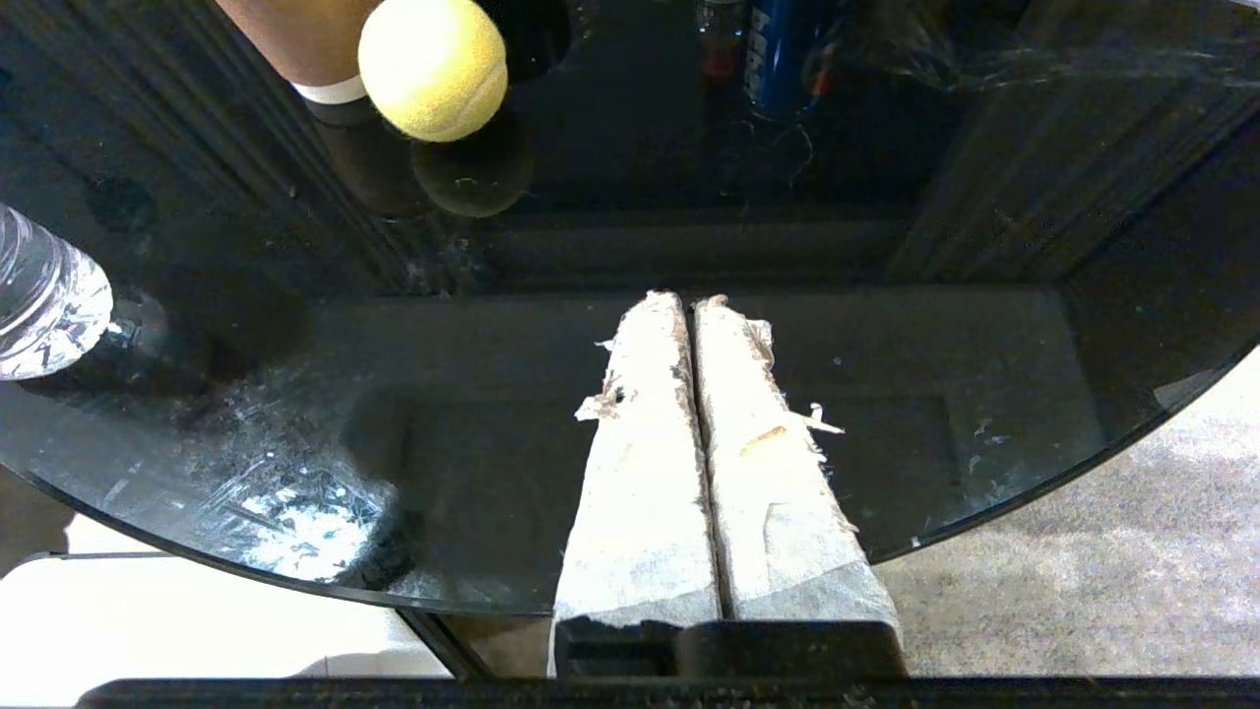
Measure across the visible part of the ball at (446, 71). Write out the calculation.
Physical size ≈ 6.4 cm
Endpoints: (360, 71), (507, 71)
Size in the image = 507 − 360 = 147 px
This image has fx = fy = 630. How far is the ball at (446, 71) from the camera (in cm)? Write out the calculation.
Distance from the camera = focal length × physical size / size in the image = 630 × 6.4 / 147 = 27.4 cm
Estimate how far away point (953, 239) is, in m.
0.273
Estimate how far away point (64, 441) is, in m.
0.269
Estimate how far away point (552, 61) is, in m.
0.323
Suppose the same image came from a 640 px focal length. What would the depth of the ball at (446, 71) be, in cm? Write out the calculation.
Distance from the camera = focal length × physical size / size in the image = 640 × 6.4 / 147 = 27.9 cm
